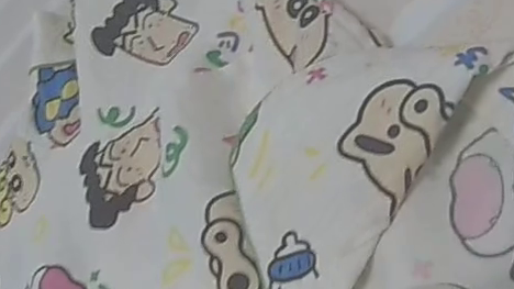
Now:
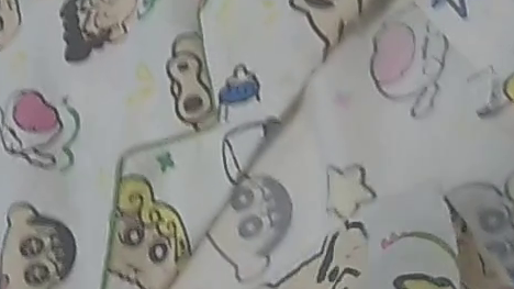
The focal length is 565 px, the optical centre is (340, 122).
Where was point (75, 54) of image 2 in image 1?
[100, 218]
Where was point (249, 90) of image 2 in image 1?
[304, 264]
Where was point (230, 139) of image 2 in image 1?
out of view
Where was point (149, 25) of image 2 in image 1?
[177, 183]
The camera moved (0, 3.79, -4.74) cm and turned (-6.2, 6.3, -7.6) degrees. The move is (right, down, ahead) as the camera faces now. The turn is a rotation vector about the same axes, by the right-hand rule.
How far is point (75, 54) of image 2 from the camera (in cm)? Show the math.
Match in image 1: (100, 218)
Lens distortion: too large to triangulate
Estimated depth ≈ 28.4 cm
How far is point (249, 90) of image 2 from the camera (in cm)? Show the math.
Match in image 1: (304, 264)
Lens distortion: small
Without the rotation = (304, 264) rotated by (6.2, -6.3, 7.6) degrees = (228, 192)
Disparity in y = 192 - 90 = 102 px
Pixels from centre = 192 - 122 = 70 px
Depth = (focal length × move down - pixels from centre × move ahead) / disparity = (565 × 3.79 - 70 × (-4.74)) / 102 = (2141.35 - (-331.8)) / 102 = 2473.15 / 102 = 24.2 cm
